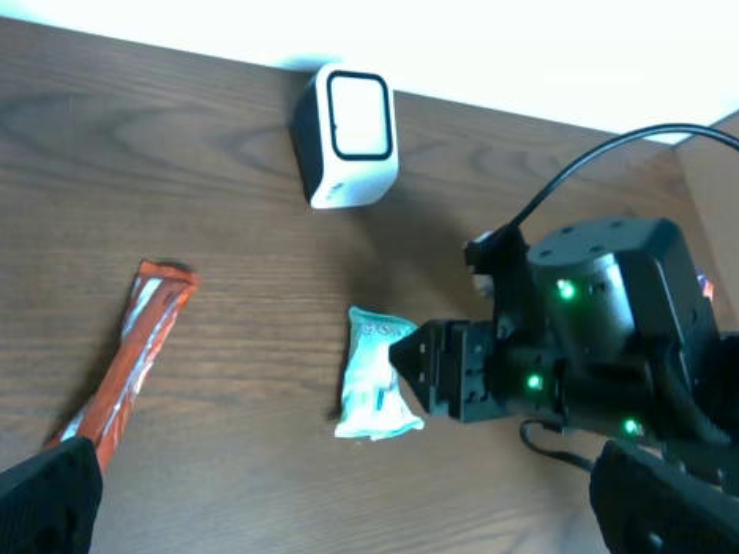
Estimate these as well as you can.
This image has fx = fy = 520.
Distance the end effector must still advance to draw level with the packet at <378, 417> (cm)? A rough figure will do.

About 29 cm

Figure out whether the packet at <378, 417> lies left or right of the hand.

Right

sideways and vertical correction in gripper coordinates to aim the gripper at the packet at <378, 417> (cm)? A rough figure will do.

Right 3 cm, down 24 cm

